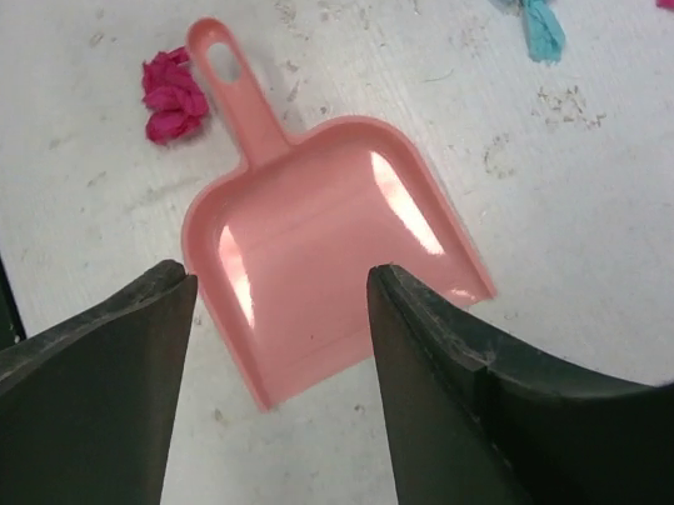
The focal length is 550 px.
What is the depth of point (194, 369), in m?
0.320
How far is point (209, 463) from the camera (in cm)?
31.4
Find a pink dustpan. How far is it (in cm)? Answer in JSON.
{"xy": [328, 208], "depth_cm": 31.6}
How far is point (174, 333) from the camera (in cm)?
12.6
